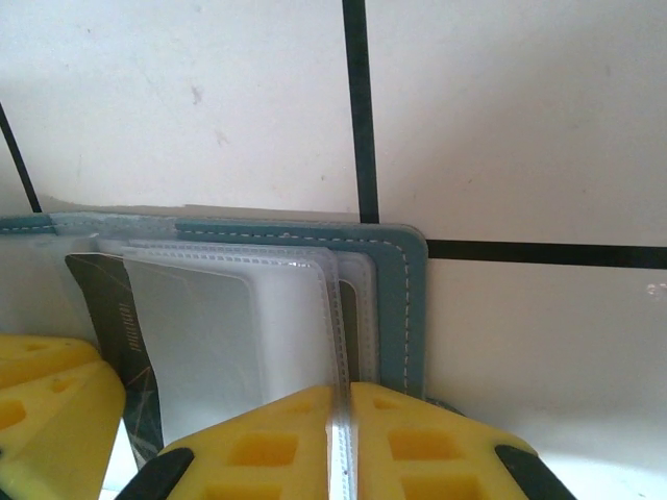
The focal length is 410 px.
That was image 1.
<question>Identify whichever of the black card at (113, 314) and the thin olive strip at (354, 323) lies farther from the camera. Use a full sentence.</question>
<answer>Of the black card at (113, 314) and the thin olive strip at (354, 323), the camera is farther from the black card.</answer>
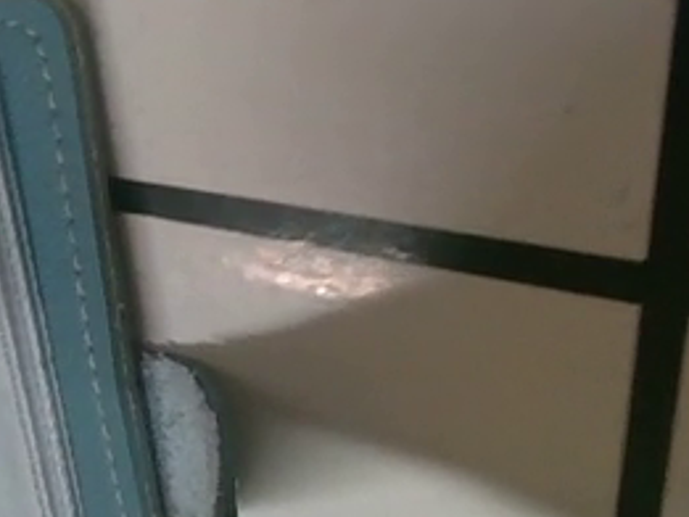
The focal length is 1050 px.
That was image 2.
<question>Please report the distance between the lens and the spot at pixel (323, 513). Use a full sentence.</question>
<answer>The z-distance from the camera to the spot at pixel (323, 513) is 11.6 cm.</answer>
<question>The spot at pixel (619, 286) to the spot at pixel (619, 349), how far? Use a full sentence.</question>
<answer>Measured in 3D, the distance from the spot at pixel (619, 286) to the spot at pixel (619, 349) is 0.6 cm.</answer>
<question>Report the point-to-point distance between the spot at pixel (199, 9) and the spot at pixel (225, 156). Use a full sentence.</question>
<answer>In the real scene, the spot at pixel (199, 9) and the spot at pixel (225, 156) are separated by 1.5 cm, point to point.</answer>
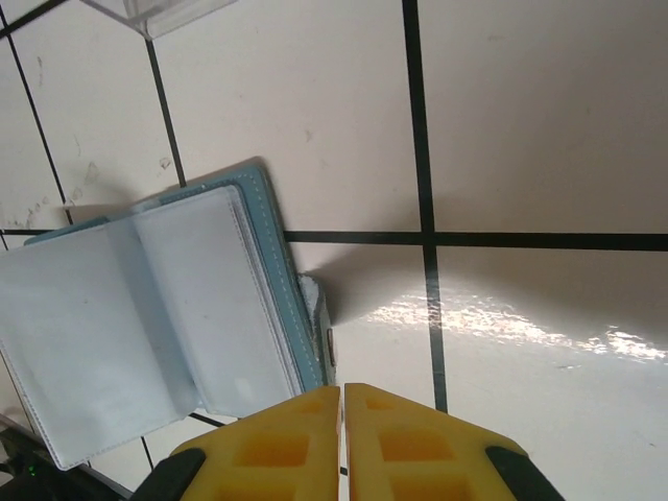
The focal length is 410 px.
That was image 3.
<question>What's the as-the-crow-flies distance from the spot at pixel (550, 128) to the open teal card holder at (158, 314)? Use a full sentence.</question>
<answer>The estimated distance from the open teal card holder at (158, 314) to the spot at pixel (550, 128) is 16.1 cm.</answer>
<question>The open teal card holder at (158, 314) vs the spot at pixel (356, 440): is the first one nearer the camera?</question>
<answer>No.</answer>
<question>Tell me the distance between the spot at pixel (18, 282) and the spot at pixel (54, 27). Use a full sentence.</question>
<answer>In the real scene, the spot at pixel (18, 282) and the spot at pixel (54, 27) are separated by 10.9 cm, point to point.</answer>
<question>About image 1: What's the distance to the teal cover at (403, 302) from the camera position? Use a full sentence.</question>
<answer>The teal cover at (403, 302) lies at roughly 8.2 cm from the camera.</answer>
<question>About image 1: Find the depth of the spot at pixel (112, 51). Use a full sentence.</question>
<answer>The distance from the camera to the spot at pixel (112, 51) comes out to 8.8 cm.</answer>
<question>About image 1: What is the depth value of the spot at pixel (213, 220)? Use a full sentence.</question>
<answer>The distance from the camera to the spot at pixel (213, 220) is 9.4 cm.</answer>
